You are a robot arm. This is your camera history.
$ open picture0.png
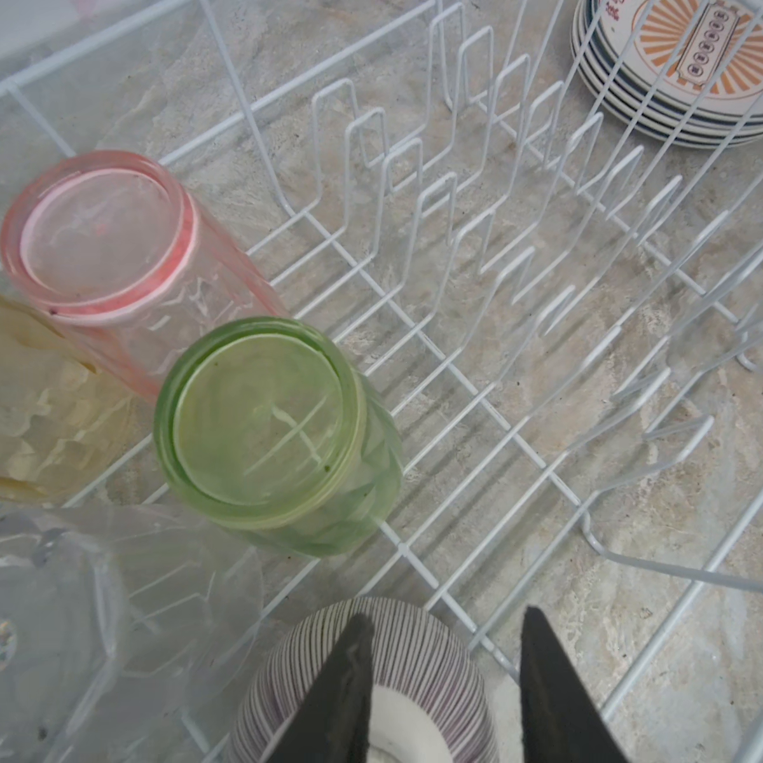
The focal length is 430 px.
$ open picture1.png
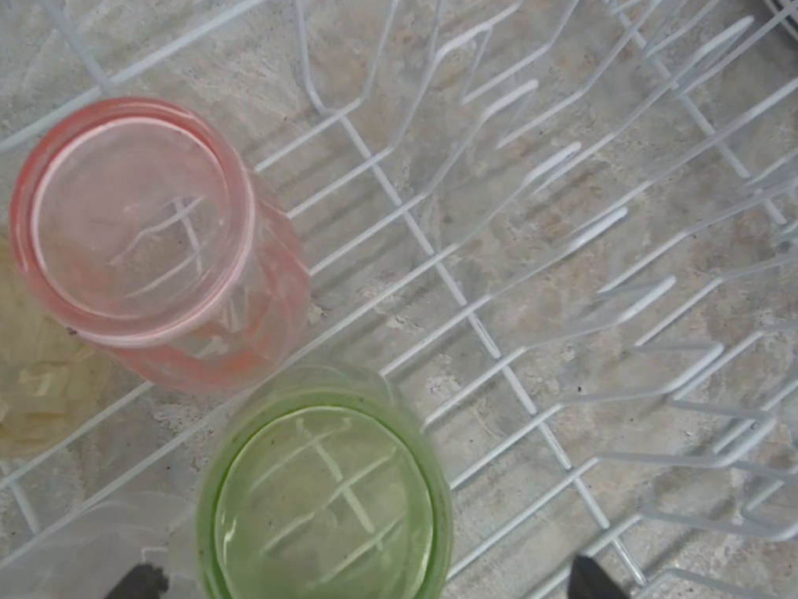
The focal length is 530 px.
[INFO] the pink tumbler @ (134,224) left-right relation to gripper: Left.
